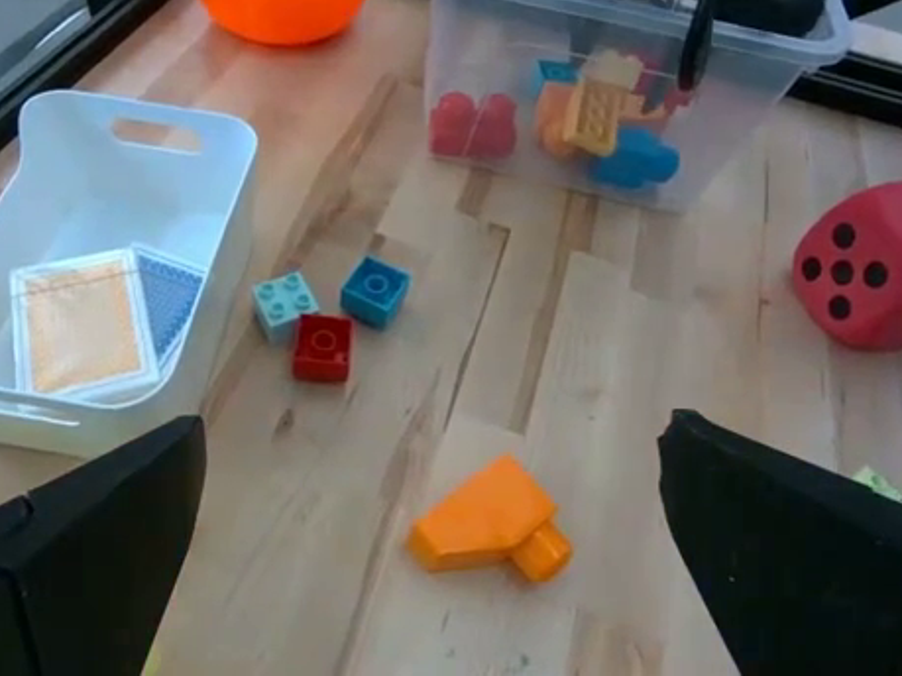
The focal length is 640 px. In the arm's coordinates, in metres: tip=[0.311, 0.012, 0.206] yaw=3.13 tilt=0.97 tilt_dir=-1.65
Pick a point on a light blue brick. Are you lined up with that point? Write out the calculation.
Light blue brick: at (283, 305)
Where the gripper would land if lowered vertically: (350, 648)
Error right in the picture ≈ -0.043 m
Error up in the picture ≈ 0.176 m
Picture right, in the arm's axes = (cos(yaw), sin(yaw)) = (cos(3.13), sin(3.13)) = (-1.000, 0.012)
Picture up, in the arm's axes = (-sin(yaw), cos(yaw)) = (-0.012, -1.000)
Move = error right × picture right + error up × picture up = -0.043 × (-1.000, 0.012) + 0.176 × (-0.012, -1.000) = (0.041, -0.177) m
New position = tip + move = (0.311, 0.012) + (0.041, -0.177) = (0.352, -0.165) m
Distance to move = √(0.041² + (-0.177)²) = 0.182 m
Lined up (within 0.02 m)? 0.182 ≥ 0.02, so no
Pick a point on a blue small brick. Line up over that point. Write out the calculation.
Blue small brick: at (374, 289)
Where the gripper would land if lowered vertically: (350, 648)
Error right in the picture ≈ 0.010 m
Error up in the picture ≈ 0.196 m
Picture right, in the arm's axes = (cos(yaw), sin(yaw)) = (cos(3.13), sin(3.13)) = (-1.000, 0.012)
Picture up, in the arm's axes = (-sin(yaw), cos(yaw)) = (-0.012, -1.000)
Move = error right × picture right + error up × picture up = 0.010 × (-1.000, 0.012) + 0.196 × (-0.012, -1.000) = (-0.012, -0.196) m
New position = tip + move = (0.311, 0.012) + (-0.012, -0.196) = (0.299, -0.184) m
Distance to move = √((-0.012)² + (-0.196)²) = 0.196 m
Lined up before moving (within 0.02 m)? 0.196 ≥ 0.02, so no
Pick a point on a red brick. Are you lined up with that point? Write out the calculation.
Red brick: at (323, 346)
Where the gripper would land if lowered vertically: (350, 648)
Error right in the picture ≈ -0.019 m
Error up in the picture ≈ 0.155 m
Picture right, in the arm's axes = (cos(yaw), sin(yaw)) = (cos(3.13), sin(3.13)) = (-1.000, 0.012)
Picture up, in the arm's axes = (-sin(yaw), cos(yaw)) = (-0.012, -1.000)
Move = error right × picture right + error up × picture up = -0.019 × (-1.000, 0.012) + 0.155 × (-0.012, -1.000) = (0.017, -0.155) m
New position = tip + move = (0.311, 0.012) + (0.017, -0.155) = (0.328, -0.143) m
Distance to move = √(0.017² + (-0.155)²) = 0.156 m
Lined up (within 0.02 m)? 0.156 ≥ 0.02, so no
